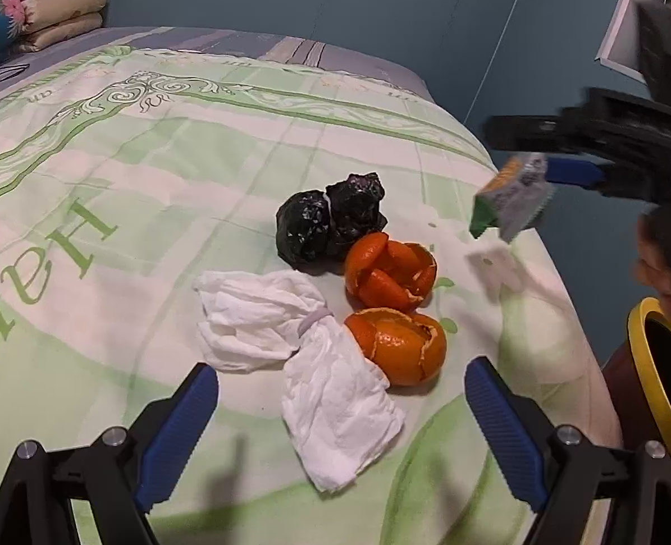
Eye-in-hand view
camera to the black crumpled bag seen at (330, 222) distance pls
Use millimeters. Approx. 227 mm
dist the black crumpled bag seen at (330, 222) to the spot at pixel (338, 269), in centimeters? Approx. 4 cm
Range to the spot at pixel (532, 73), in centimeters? Approx. 100 cm
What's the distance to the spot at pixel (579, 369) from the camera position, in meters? Approx. 0.22 m
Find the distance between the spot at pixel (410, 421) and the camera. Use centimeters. Approx. 17 cm
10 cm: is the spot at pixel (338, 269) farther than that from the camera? Yes
